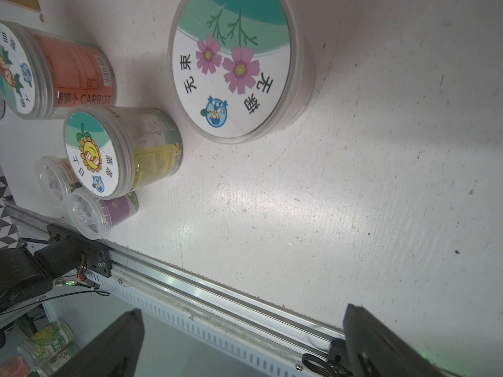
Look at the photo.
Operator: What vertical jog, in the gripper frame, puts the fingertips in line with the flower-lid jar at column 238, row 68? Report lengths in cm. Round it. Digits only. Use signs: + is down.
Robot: -10
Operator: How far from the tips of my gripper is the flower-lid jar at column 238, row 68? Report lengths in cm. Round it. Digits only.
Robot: 12
